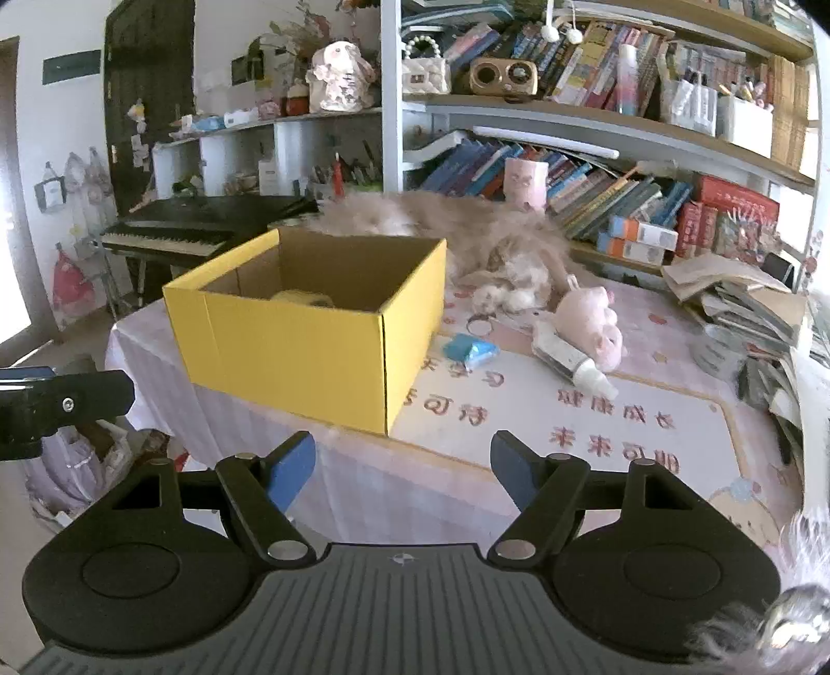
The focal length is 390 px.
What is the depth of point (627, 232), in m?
0.659
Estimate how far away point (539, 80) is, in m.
0.642
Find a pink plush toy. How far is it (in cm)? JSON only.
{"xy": [583, 320], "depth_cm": 41.2}
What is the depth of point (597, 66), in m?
0.565
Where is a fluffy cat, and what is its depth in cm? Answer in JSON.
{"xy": [508, 252], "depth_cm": 58.7}
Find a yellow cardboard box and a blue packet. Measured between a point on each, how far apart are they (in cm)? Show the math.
Yellow cardboard box: pixel (347, 364), depth: about 30.6 cm
Blue packet: pixel (465, 348), depth: about 42.6 cm
Gap across the image: about 11.4 cm
Depth gap = 42.6 - 30.6 = 12.0 cm
Total distance = sqrt(gap across the image^2 + depth gap^2) = sqrt(11.4^2 + 12.0^2) = 16.6 cm
